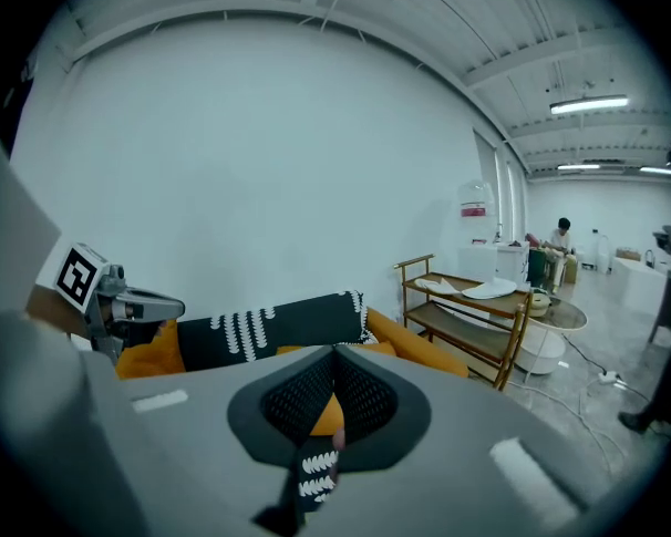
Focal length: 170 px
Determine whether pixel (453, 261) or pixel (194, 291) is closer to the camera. Pixel (194, 291).
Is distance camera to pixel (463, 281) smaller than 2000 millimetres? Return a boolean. True
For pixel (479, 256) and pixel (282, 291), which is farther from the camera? Pixel (479, 256).
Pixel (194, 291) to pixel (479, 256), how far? Approx. 1743 millimetres.
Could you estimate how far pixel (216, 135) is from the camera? Approx. 569 millimetres.
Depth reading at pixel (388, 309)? Approx. 1105 millimetres.
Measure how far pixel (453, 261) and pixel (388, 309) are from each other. Approx. 825 millimetres.
